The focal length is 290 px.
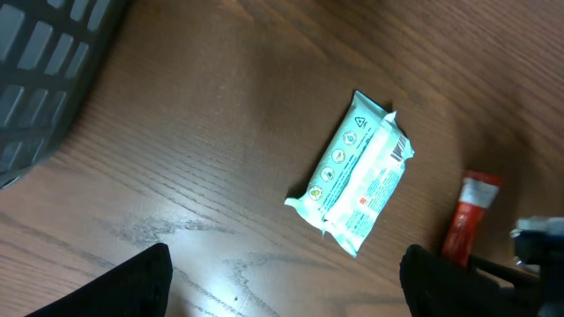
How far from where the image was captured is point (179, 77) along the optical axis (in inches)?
9.86

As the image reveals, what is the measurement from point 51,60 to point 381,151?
9.62 inches

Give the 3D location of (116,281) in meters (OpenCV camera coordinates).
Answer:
(-0.040, 0.029, 0.068)

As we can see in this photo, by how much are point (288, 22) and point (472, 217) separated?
0.26 metres

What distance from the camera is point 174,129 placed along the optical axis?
0.25 metres

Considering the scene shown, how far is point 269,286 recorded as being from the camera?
0.918 feet

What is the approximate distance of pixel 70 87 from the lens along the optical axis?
201 mm

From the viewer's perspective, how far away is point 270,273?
279 millimetres

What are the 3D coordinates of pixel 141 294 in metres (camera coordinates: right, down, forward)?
(-0.040, 0.038, 0.079)

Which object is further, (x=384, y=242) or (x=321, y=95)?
(x=384, y=242)

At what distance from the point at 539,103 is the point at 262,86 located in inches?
11.38

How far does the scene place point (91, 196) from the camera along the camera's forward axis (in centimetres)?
25.1

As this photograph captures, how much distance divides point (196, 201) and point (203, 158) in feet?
0.13

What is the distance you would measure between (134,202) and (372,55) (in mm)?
258

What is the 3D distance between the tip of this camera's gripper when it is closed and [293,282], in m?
0.21

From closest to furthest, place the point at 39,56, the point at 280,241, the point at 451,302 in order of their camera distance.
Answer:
1. the point at 451,302
2. the point at 39,56
3. the point at 280,241

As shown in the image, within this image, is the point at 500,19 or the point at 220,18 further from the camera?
the point at 500,19

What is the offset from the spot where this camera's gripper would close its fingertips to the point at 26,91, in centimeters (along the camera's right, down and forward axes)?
(-14.2, -7.2, 6.2)

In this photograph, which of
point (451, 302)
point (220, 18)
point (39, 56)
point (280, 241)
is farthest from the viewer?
point (280, 241)

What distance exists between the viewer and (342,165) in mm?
252

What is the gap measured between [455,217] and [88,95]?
1.201ft

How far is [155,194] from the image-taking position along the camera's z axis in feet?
0.85

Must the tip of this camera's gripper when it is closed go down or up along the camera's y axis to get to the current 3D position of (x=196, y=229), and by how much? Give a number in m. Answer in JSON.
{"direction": "down", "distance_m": 0.032}

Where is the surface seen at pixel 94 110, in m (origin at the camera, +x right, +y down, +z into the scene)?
(-0.163, -0.042, 0.245)

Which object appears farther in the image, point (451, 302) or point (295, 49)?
point (295, 49)

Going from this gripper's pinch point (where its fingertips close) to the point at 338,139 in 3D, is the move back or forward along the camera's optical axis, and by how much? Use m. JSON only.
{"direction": "forward", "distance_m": 0.159}

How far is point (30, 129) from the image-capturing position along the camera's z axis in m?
0.18
